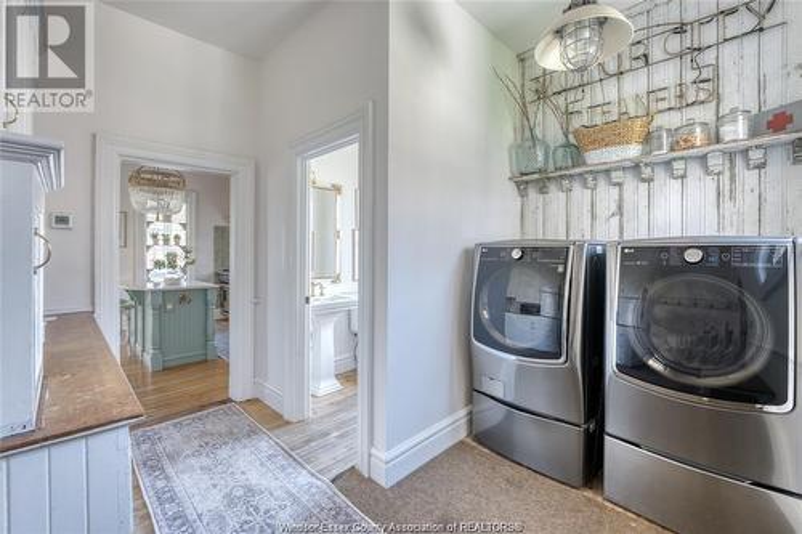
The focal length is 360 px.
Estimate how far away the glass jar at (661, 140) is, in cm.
212.9
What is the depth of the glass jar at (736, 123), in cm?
189.5
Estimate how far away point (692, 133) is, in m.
2.031
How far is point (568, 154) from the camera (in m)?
2.564
